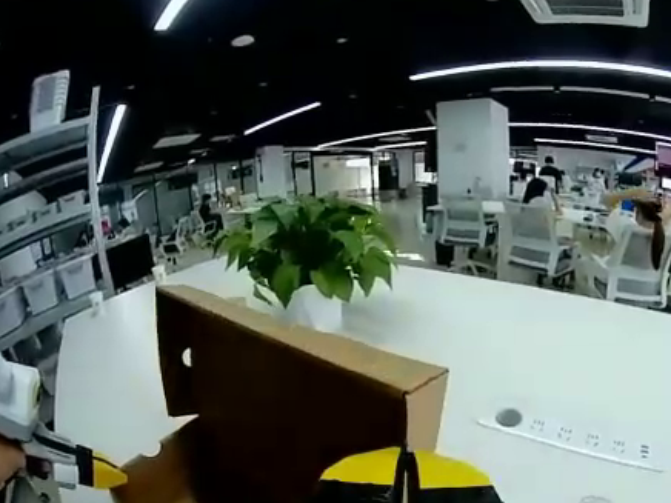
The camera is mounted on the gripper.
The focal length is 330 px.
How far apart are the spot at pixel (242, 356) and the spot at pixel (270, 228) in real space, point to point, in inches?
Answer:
Straight line: 13.7 inches.
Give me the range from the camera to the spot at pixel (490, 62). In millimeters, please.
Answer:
Somewhere near 3161 millimeters.
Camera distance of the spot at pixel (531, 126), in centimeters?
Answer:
It's roughly 516.7 centimeters from the lens.
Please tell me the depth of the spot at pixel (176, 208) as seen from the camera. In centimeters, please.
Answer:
About 605.0 centimeters.
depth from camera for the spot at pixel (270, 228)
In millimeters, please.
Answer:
About 565 millimeters from the camera.
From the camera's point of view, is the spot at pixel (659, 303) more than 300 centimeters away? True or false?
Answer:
false
